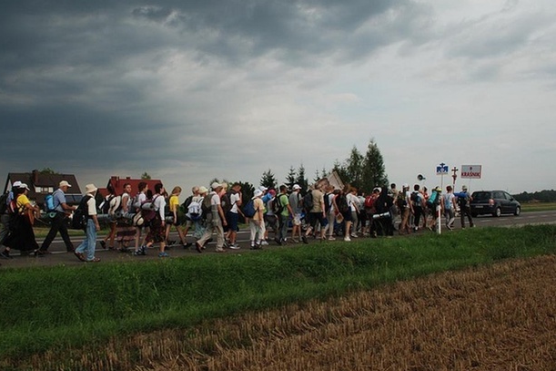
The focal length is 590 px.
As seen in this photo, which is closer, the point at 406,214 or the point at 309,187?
the point at 309,187

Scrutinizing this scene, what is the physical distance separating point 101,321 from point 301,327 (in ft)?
11.7

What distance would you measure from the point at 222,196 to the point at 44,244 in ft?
17.3

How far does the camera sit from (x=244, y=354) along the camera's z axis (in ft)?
23.8

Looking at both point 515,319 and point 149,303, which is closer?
point 515,319

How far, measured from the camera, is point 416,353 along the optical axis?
23.4 ft

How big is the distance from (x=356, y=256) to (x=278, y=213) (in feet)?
11.8

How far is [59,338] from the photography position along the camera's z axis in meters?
8.27

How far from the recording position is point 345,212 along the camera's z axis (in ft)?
69.4

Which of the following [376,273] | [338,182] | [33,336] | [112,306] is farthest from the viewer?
[338,182]

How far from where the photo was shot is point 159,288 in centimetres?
1195

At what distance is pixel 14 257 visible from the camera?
47.4 feet

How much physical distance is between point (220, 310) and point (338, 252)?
697 cm

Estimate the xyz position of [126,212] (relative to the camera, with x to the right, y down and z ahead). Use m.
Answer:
(-4.34, 0.78, 16.58)

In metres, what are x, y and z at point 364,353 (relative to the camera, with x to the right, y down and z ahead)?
(1.03, 2.00, 7.09)

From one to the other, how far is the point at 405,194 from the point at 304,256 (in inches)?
422

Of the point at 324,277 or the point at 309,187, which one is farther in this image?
the point at 309,187

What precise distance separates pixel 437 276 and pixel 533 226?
14.1m

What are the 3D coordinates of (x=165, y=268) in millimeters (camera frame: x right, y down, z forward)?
(-2413, 1772, 12482)

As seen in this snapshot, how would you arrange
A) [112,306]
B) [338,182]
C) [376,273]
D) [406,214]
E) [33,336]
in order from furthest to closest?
[338,182] → [406,214] → [376,273] → [112,306] → [33,336]

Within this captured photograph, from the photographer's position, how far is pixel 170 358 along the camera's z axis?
7.25 m

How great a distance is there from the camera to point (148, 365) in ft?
23.5

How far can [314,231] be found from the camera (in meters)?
21.1
